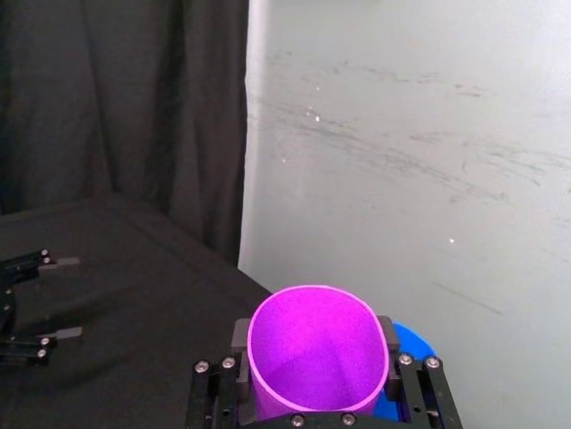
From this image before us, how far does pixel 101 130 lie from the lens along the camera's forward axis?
74.5 centimetres

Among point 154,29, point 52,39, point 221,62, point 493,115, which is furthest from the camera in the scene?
point 221,62

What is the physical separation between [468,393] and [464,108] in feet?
1.669

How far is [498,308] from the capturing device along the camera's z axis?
2.038 ft

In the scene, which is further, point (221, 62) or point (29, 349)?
point (221, 62)

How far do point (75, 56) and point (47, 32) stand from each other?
0.170 ft

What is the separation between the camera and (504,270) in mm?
598

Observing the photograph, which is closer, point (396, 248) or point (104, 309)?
point (104, 309)

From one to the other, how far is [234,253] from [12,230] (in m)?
0.516

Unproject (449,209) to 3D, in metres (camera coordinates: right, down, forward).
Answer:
(0.271, -0.008, 0.635)

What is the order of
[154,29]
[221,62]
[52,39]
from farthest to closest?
1. [221,62]
2. [154,29]
3. [52,39]

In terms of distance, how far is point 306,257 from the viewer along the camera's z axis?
3.008 ft

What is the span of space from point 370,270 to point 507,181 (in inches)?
12.57

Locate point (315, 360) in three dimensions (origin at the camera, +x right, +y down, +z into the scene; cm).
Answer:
(1.3, 6.5, 17.2)

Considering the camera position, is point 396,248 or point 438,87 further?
point 396,248

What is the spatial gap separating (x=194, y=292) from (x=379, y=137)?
0.417m

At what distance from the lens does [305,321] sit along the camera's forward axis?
16.8 cm

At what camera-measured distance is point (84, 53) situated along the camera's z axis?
2.199ft

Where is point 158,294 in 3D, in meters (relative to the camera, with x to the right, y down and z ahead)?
(-0.174, 0.110, 0.528)

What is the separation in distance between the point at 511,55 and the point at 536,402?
537 mm

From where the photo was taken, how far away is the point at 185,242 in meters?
0.657

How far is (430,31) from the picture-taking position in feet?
1.906

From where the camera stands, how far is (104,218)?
2.333ft
